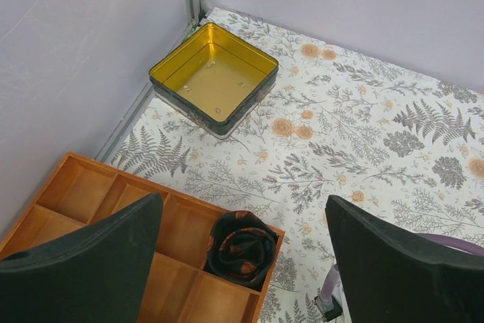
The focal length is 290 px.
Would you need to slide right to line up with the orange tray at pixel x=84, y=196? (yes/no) No
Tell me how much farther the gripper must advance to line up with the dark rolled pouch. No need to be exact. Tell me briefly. 8 centimetres in the pointing direction.
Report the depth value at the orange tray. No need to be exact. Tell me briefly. Its depth is about 45 centimetres.
